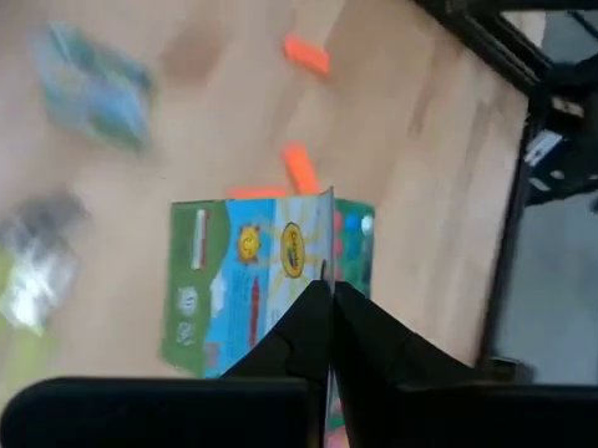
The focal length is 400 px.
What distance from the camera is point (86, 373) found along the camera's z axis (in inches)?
12.14

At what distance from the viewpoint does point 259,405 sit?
0.114 ft

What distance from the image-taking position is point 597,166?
697 millimetres

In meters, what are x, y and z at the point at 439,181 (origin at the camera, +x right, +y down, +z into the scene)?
(0.176, -0.054, 0.512)

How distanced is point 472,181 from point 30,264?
506mm

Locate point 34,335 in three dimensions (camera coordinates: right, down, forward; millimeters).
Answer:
(-201, 85, 297)

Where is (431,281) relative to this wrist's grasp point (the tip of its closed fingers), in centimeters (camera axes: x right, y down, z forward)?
(14.9, 4.8, 37.1)

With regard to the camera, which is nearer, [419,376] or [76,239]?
[419,376]

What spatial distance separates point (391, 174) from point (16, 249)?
1.247 feet

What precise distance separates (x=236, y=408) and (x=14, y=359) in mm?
337

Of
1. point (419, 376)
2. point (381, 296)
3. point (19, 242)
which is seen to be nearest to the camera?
point (419, 376)

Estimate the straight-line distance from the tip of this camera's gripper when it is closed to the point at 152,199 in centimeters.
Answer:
28.3

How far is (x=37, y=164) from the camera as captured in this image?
318mm

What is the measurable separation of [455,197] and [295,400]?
52.9cm

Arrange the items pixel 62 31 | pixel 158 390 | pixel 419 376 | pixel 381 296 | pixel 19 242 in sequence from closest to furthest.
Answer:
pixel 158 390, pixel 419 376, pixel 19 242, pixel 62 31, pixel 381 296

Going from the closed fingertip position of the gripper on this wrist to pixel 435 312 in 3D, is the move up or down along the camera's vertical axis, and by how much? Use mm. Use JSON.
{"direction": "down", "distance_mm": 84}

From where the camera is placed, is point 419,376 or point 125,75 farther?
point 125,75

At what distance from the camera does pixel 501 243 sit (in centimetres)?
54.7

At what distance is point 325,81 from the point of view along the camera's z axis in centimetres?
45.9

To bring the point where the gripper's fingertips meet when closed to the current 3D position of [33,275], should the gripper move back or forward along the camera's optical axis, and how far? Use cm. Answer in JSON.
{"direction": "forward", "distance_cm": 19.4}

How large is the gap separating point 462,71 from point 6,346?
0.606 m

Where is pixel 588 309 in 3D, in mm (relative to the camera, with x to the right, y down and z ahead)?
(1365, 403, 1913)

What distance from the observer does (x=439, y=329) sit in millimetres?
474

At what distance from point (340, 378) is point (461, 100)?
0.553 meters

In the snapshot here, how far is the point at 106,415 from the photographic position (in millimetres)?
35

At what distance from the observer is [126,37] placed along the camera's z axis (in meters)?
0.367

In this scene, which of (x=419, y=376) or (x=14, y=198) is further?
(x=14, y=198)
